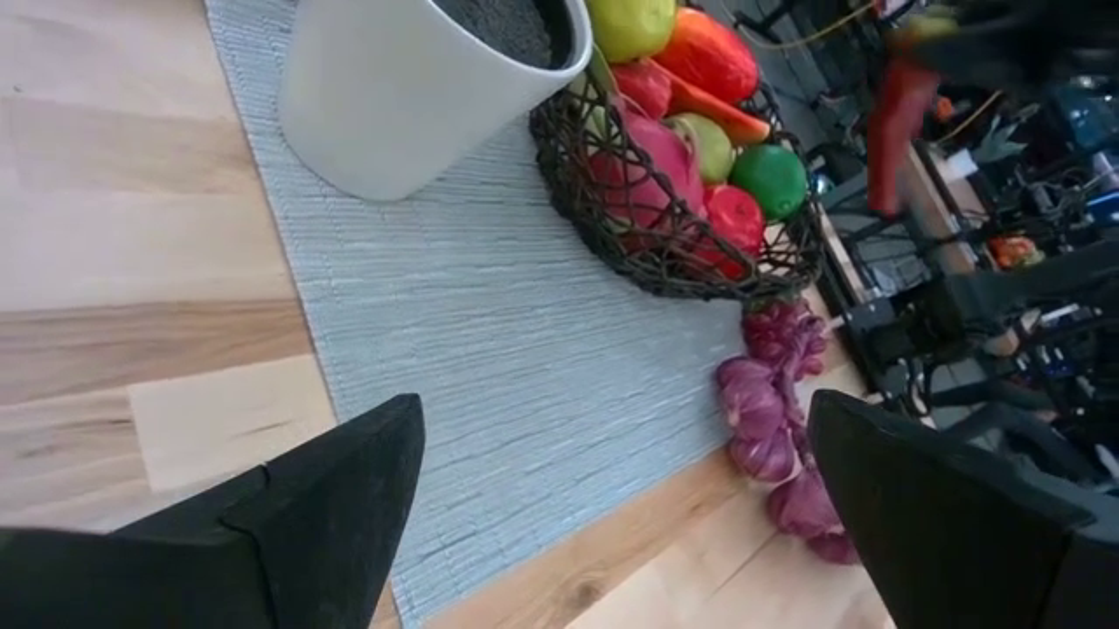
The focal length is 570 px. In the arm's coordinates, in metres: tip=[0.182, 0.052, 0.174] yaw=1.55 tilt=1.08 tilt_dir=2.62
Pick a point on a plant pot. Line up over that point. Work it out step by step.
Plant pot: pixel (411, 88)
Where the gripper would land: (288, 539)
Error right in the image ≈ -0.022 m (measured parallel to the ground, though from here the point appears right of the landing spot)
Error up in the image ≈ 0.170 m
Image right, in the arm's axes = (cos(yaw), sin(yaw)) = (cos(1.55), sin(1.55)) = (0.021, 1.000)
Image up, in the arm's axes = (-sin(yaw), cos(yaw)) = (-1.000, 0.021)
Move = error right · image right + error up · image up = -0.022 · (0.021, 1.000) + 0.170 · (-1.000, 0.021) = (-0.170, -0.018) m
Target = tip + move = (0.182, 0.052) + (-0.170, -0.018) = (0.012, 0.034) m
Distance to move = √((-0.170)² + (-0.018)²) = 0.171 m
Already lined up (within 0.02 m)? 0.171 ≥ 0.02, so no
